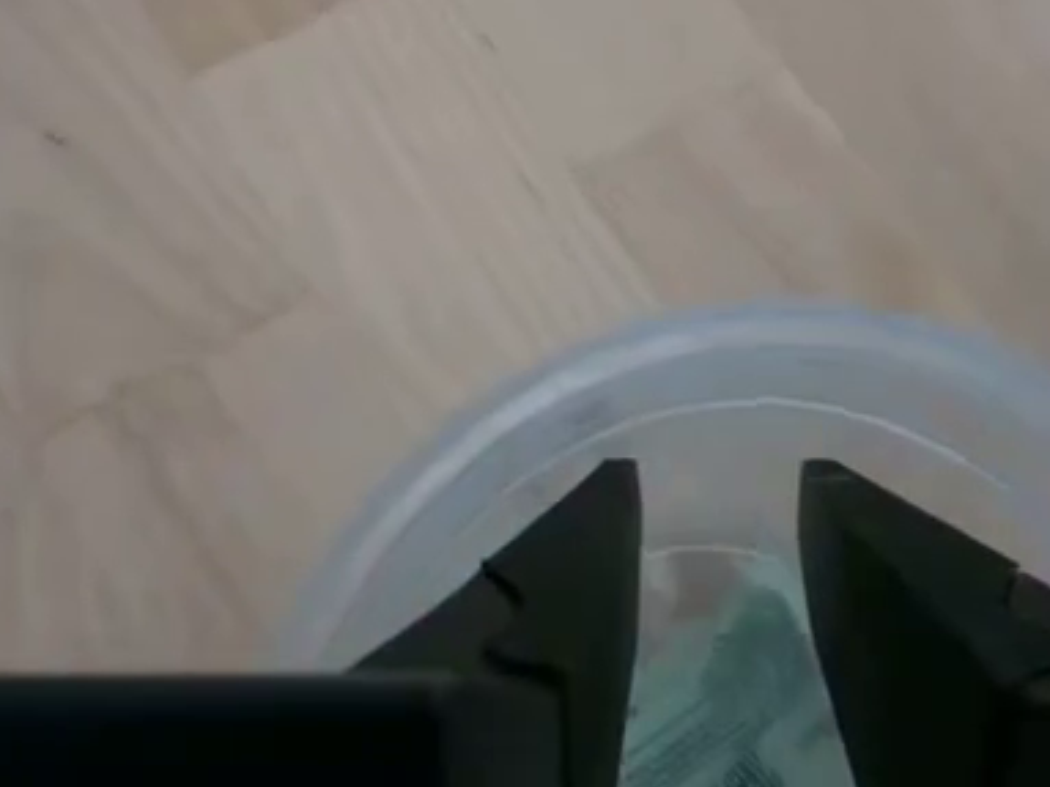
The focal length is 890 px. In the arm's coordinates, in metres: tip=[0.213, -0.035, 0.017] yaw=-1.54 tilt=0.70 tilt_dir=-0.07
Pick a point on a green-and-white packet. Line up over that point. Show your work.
Green-and-white packet: pixel (714, 695)
Where the gripper would land: (679, 527)
Offset right in the image ≈ 0.005 m
Offset up in the image ≈ -0.024 m
Image right, in the arm's axes = (cos(yaw), sin(yaw)) = (cos(-1.54), sin(-1.54)) = (0.031, -1.000)
Image up, in the arm's axes = (-sin(yaw), cos(yaw)) = (1.000, 0.031)
Move = offset right * image right + offset up * image up = 0.005 * (0.031, -1.000) + (-0.024) * (1.000, 0.031) = (-0.024, -0.006) m
Target = tip + move = (0.213, -0.035) + (-0.024, -0.006) = (0.189, -0.041) m
Length of the move = sqrt((-0.024)^2 + (-0.006)^2) = 0.025 m
Lined up before moving (within 0.02 m)? 0.025 >= 0.02, so no
